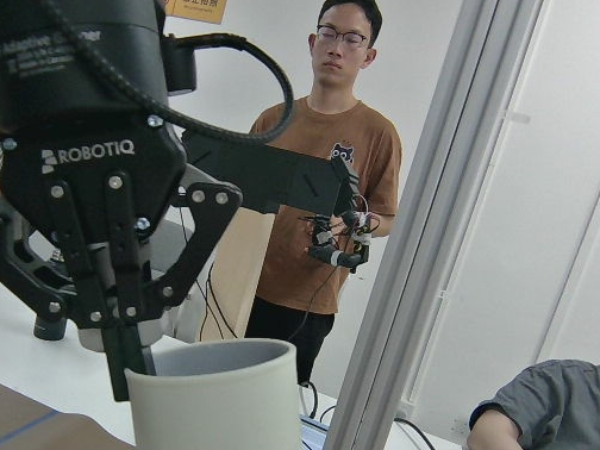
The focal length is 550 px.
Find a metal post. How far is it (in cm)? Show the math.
Location: (410, 293)
Edge pixels: (384, 256), (448, 277)
Span in the image = √((448 - 384)² + (277 - 256)²) = 67 px
Physical span ≈ 6.7 cm
Depth = focal length · physical span / span in the image = 550 · 6.7 / 67 = 55.0 cm
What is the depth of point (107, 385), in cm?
112.8
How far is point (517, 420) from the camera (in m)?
1.228
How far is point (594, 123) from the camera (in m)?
2.095
